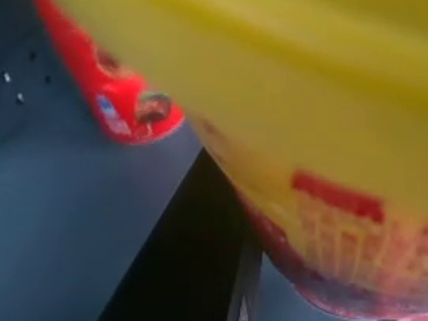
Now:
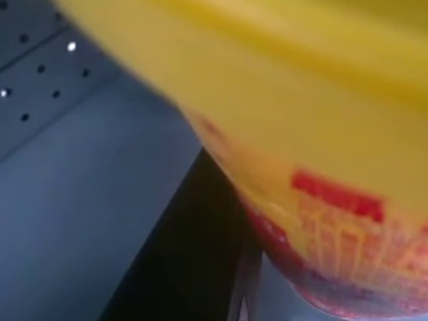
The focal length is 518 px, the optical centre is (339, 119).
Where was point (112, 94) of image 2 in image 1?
[80, 99]
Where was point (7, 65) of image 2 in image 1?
out of view
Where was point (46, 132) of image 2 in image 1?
[15, 139]
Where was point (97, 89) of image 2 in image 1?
[64, 95]
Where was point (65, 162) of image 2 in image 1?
[34, 167]
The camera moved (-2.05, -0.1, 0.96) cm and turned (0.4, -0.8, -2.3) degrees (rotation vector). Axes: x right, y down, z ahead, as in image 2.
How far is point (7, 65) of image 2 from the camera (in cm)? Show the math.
In image 1: out of view, so can't triangulate
Estimated depth: about 30.1 cm
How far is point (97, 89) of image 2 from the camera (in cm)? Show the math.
In image 1: (64, 95)
Lens distortion: small
With the camera's turn undone = (64, 95) rotated by (-0.4, 0.8, 2.3) degrees = (74, 88)
Shift in x = 74 - 97 = -23 px
Pixels from centre = 74 - 339 = -265 px
Depth = (focal length * move right - pixels from centre * move ahead) / shift = (518 * (-2.05) - (-265) * 0.96) / (-23) = (-1061.9 - (-254.4)) / (-23) = -807.5 / (-23) = 35.1 cm
